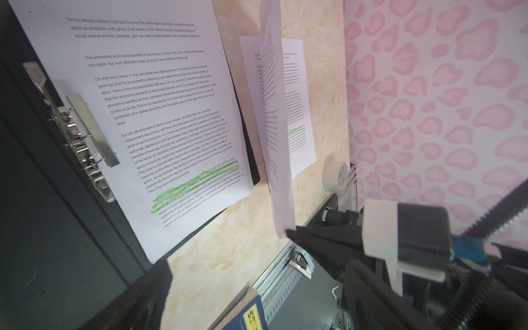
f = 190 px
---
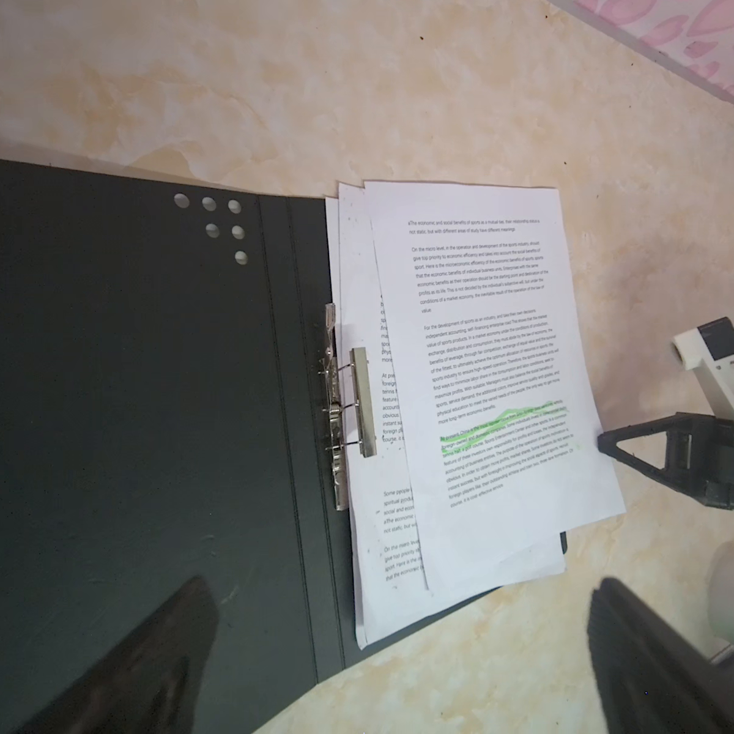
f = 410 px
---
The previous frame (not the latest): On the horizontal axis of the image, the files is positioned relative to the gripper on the left.
